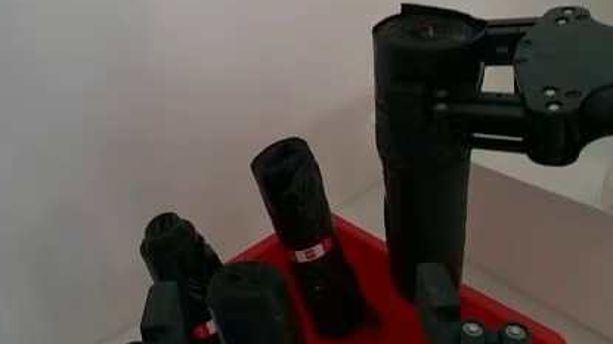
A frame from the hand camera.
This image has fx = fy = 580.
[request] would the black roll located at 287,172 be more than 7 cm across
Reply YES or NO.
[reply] NO
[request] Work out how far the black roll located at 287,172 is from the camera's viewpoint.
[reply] It's roughly 39 cm from the lens.
